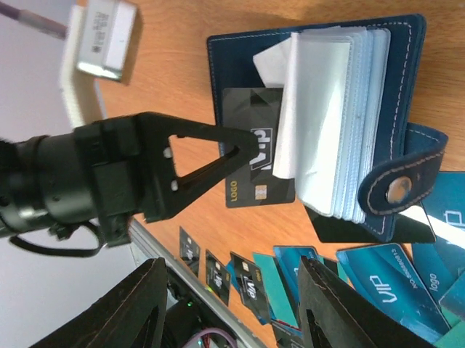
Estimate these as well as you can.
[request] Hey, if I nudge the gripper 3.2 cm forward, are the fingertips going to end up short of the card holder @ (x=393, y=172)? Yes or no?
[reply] no
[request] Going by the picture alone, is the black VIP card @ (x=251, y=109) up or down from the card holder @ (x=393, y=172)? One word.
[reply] up
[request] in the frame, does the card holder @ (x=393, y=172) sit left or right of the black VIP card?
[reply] right
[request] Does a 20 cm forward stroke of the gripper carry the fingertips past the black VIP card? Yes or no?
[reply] yes
